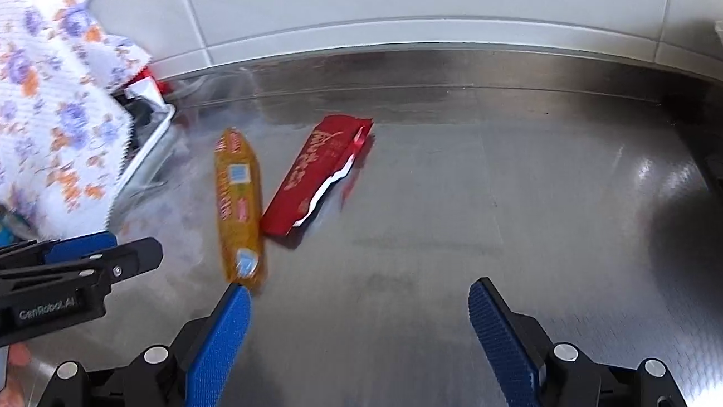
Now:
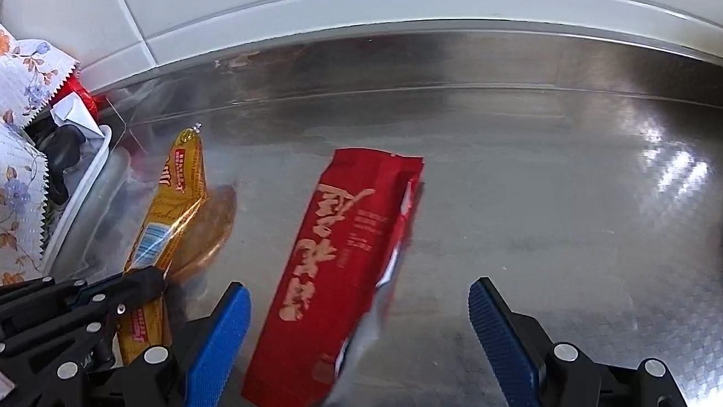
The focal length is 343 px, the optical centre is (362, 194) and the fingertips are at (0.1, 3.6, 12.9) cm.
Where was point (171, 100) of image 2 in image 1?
[216, 91]
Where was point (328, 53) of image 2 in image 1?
[333, 64]
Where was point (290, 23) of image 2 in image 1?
[308, 43]
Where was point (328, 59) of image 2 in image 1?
[338, 68]
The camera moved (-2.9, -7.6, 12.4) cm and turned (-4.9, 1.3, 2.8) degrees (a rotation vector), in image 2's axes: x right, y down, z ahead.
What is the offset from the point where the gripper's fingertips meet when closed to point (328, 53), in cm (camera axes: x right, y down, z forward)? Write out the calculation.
Match in image 1: (333, 64)
Lens distortion: too large to triangulate
Depth: about 23.3 cm
Right of the camera: about -2.5 cm
Down from the camera: about -10.2 cm
From the fingertips = (right, down, depth) - fingertips = (-2.5, -10.2, 23.3) - (0.1, 3.6, 12.9) = (-2.6, -13.8, 10.4) cm
Between the fingers? no
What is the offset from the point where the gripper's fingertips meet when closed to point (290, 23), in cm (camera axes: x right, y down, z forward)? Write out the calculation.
Match in image 1: (308, 43)
Lens distortion: large, but it has little effect on this depth
Without the rotation = (308, 43) rotated by (4.9, -1.3, -2.8) degrees = (289, 9)
Shift in y = 9 - 23 = -14 px
Pixels from centre = 9 - 194 = -185 px
Depth = (focal length * move down - pixels from centre * move ahead) / shift = (343 * (-7.6) - (-185) * 12.4) / (-14) = (-2606.8 - (-2294)) / (-14) = -312.8 / (-14) = 22.3 cm
Right of the camera: about -5.3 cm
Down from the camera: about -12.5 cm
From the fingertips = (right, down, depth) - fingertips = (-5.3, -12.5, 22.3) - (0.1, 3.6, 12.9) = (-5.4, -16.1, 9.4) cm
Between the fingers? no
